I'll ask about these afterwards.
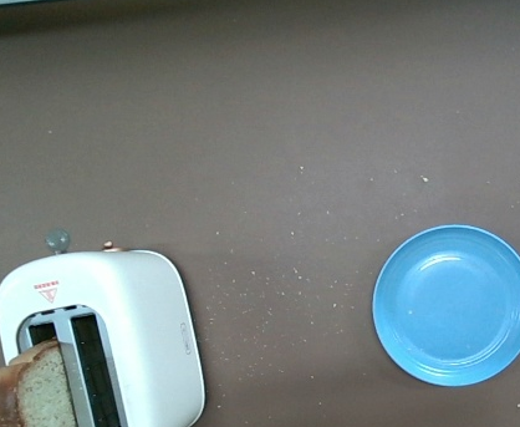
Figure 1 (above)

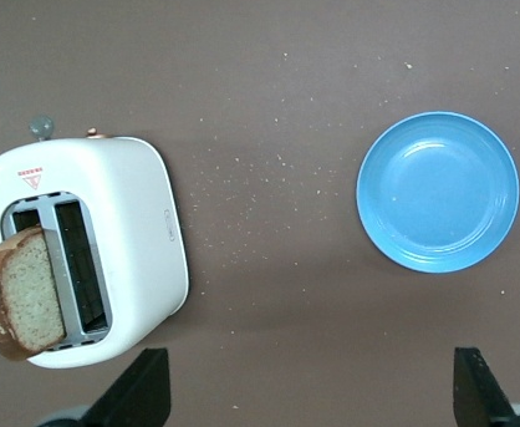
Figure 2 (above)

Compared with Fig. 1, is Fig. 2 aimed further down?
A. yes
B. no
A
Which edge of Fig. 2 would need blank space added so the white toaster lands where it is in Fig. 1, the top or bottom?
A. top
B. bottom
A
